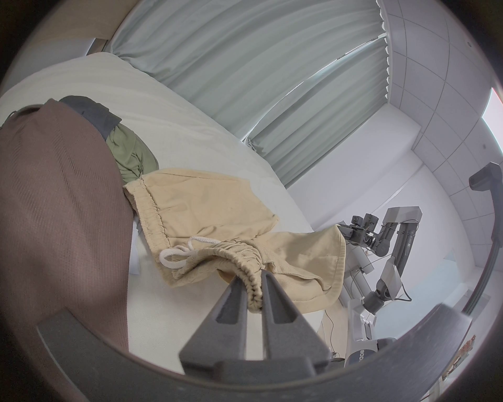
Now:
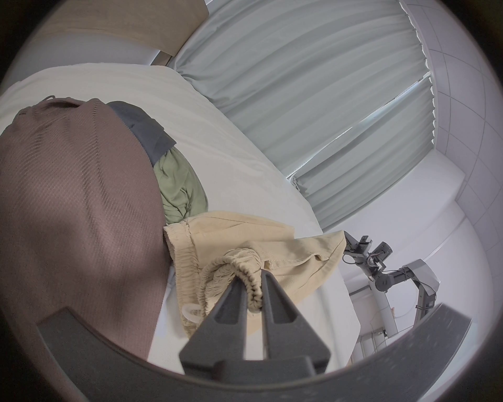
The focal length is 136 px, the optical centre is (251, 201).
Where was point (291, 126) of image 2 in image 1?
[238, 88]
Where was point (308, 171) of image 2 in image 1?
[262, 130]
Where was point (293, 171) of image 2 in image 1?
[246, 133]
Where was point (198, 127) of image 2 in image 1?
[141, 102]
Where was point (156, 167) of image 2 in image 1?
[108, 140]
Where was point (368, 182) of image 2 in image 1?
[322, 136]
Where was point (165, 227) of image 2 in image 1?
[124, 185]
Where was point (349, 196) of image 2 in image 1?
[305, 150]
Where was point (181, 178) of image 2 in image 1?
[130, 146]
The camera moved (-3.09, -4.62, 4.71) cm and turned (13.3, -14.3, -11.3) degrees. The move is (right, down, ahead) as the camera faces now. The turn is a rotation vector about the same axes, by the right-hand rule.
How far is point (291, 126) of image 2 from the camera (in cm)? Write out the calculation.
In image 1: (238, 88)
Lens distortion: too large to triangulate
Depth: about 103.6 cm
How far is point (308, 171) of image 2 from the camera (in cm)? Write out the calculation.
In image 1: (262, 130)
Lens distortion: small
With the camera's turn undone = (262, 130) rotated by (-13.3, 14.3, 11.3) degrees = (306, 170)
Shift in x = 306 - 308 = -2 px, too small to triangulate
Depth: about 139.5 cm
